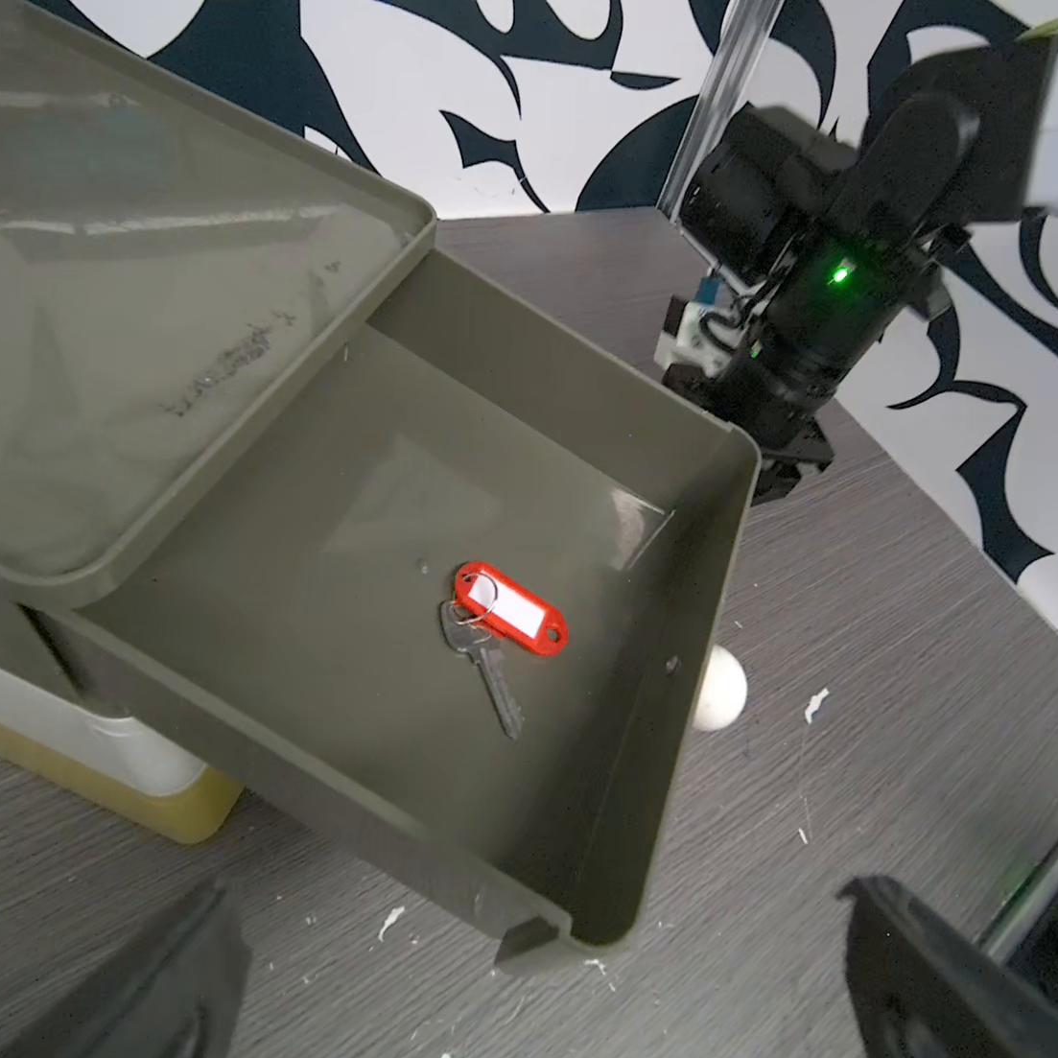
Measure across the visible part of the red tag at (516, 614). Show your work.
True size ≈ 4.9 cm
Edge pixels: (456, 575), (564, 646)
Size in the image = sqrt((564 - 456)^2 + (646 - 575)^2) = 129 px
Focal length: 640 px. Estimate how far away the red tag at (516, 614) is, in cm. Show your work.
Distance = focal length * true size / size in the image = 640 * 4.9 / 129 = 24.3 cm
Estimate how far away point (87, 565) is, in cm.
14.6
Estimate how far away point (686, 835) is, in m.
0.371
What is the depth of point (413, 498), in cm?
26.0
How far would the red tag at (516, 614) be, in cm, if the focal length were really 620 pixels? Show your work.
Distance = focal length * true size / size in the image = 620 * 4.9 / 129 = 23.6 cm
